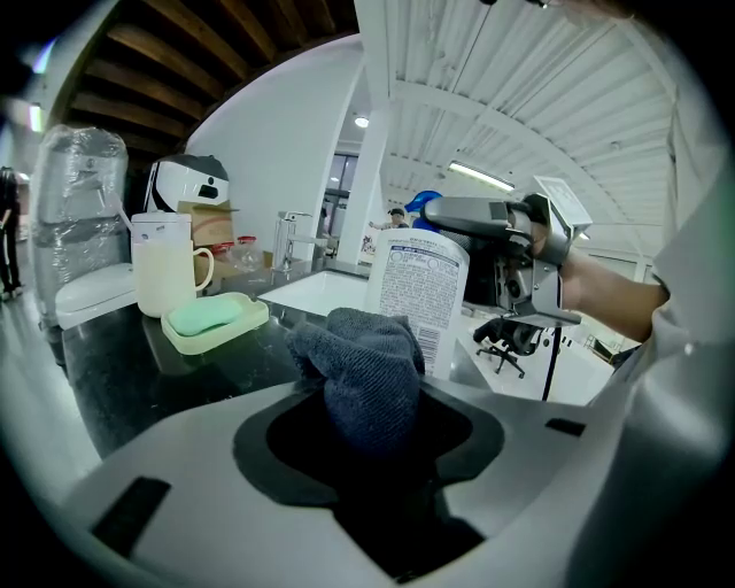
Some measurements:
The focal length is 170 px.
Determine whether the point at column 351, row 329 or the cloth at pixel column 365, row 371 is closer to the camera.
Answer: the cloth at pixel column 365, row 371
The point at column 317, row 140 to the cloth at pixel column 365, row 371, how far in cm?
Answer: 142.9 centimetres
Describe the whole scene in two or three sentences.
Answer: A wide fisheye view shows a bright indoor space with a white ribbed ceiling and dark wooden stairs at the upper left. A dark counter with a sink holds several household items, and a dark bluish-grey cloth is near the gripper in front. On the right, a person's arm reaches in beside a grey mechanical device, with an office chair further back.
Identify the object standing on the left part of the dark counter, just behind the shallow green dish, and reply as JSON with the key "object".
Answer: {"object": "cream-coloured mug with a handle"}
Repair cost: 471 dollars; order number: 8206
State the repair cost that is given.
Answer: 471 dollars
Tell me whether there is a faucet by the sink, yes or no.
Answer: Yes, there is a faucet.
Range to the point at column 317, row 140 in cm?
Answer: 94.1 centimetres
